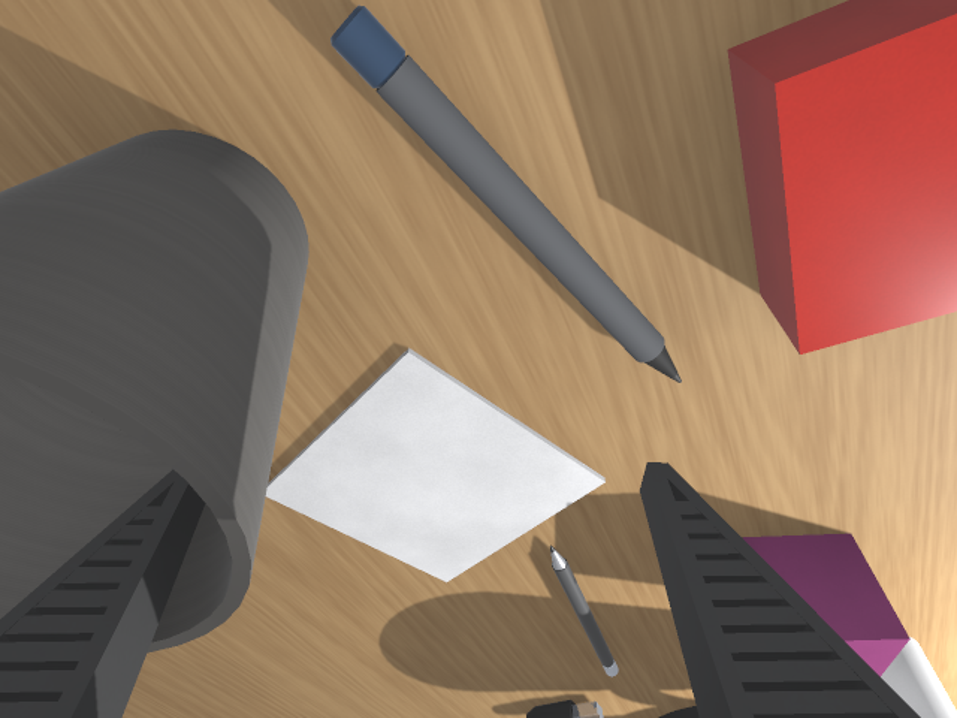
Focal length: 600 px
Within 30 millimetres, is the end effector aimed at the tile at (431, 471)?
no
Operator check: the cube at (838, 591) left or right of TCP?
right
Can you see if the block at (853, 166) is left of the fingertips?
no
Tell me whether the jaws would still fall short of the pen at (583, 612) once pushed 100 millimetres along their axis.
no
left/right distance from the fingertips to the pen at (495, 183)
Roughly is fine. Don't use digits.
right: seventeen millimetres
In the direction the gripper is pointing, how far off is the tile at (431, 471)? Roughly is fine. Don't use digits.
sixty-five millimetres
